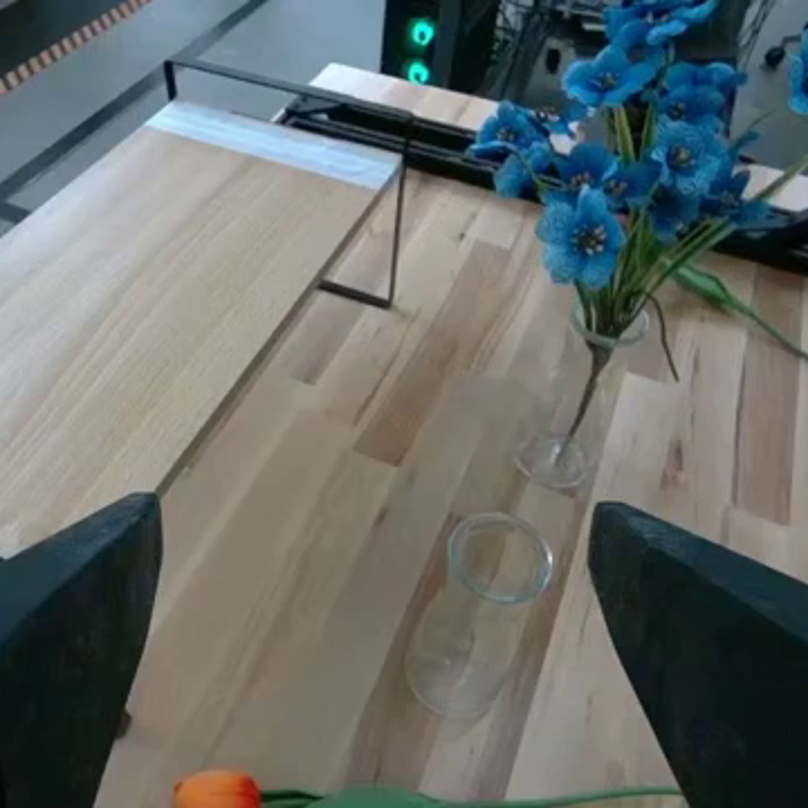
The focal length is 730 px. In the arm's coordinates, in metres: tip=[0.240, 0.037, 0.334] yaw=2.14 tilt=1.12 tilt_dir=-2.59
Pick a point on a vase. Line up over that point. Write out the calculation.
Vase: at (463, 647)
Where the gripper would land: below the picture
Error right in the picture: about 0.089 m
Error up in the picture: about 0.145 m
Picture right, in the arm's axes = (cos(yaw), sin(yaw)) = (cos(2.14), sin(2.14)) = (-0.539, 0.842)
Picture up, in the arm's axes = (-sin(yaw), cos(yaw)) = (-0.842, -0.539)
Move = error right * picture right + error up * picture up = 0.089 * (-0.539, 0.842) + 0.145 * (-0.842, -0.539) = (-0.170, -0.003) m
Target = tip + move = (0.240, 0.037) + (-0.170, -0.003) = (0.070, 0.034) m
Distance to move = sqrt((-0.170)^2 + (-0.003)^2) = 0.170 m
Lined up to begin with (within 0.02 m)? 0.170 >= 0.02, so no
